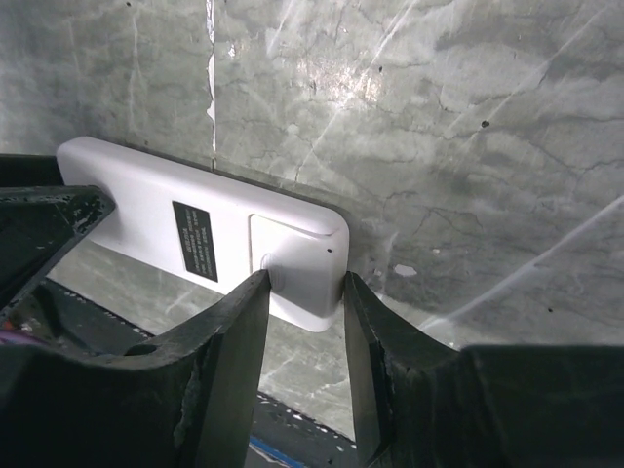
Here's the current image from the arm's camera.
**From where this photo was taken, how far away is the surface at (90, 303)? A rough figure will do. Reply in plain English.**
The z-distance from the camera to the surface at (90, 303) is 27 centimeters.

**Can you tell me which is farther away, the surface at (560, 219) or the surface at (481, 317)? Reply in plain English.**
Measured from the camera, the farther of the surface at (560, 219) and the surface at (481, 317) is the surface at (481, 317).

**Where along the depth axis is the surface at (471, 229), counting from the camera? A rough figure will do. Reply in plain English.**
The surface at (471, 229) appears at a camera distance of 12 centimeters.

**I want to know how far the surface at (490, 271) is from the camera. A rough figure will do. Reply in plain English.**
In camera coordinates, the surface at (490, 271) has a depth of 13 centimeters.

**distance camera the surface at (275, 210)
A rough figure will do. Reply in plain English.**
From where the picture was taken, the surface at (275, 210) is about 13 centimeters away.

